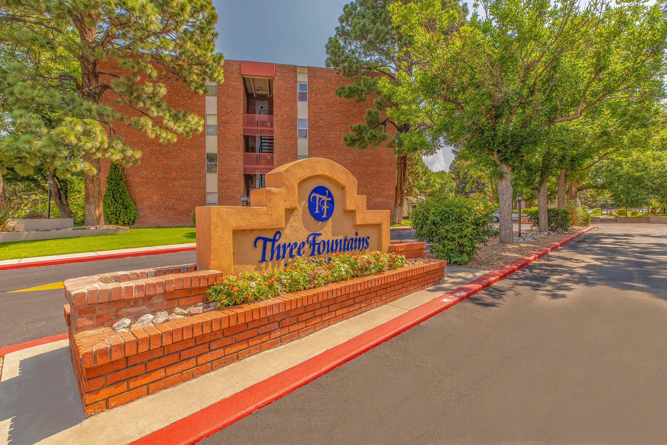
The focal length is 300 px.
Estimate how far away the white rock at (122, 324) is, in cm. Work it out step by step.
Opposite edges: (112, 326), (131, 322)
Physical size ≈ 20.8 cm
Size in the image = √((131 − 112)² + (326 − 322)²) = 19 px
Depth = focal length × physical size / size in the image = 300 × 20.8 / 19 = 328.4 cm
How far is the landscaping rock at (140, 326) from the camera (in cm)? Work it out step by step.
Opposite edges: (130, 329), (153, 324)
Physical size ≈ 24.1 cm
Size in the image = √((153 − 130)² + (329 − 324)²) = 24 px
Depth = focal length × physical size / size in the image = 300 × 24.1 / 24 = 301.2 cm
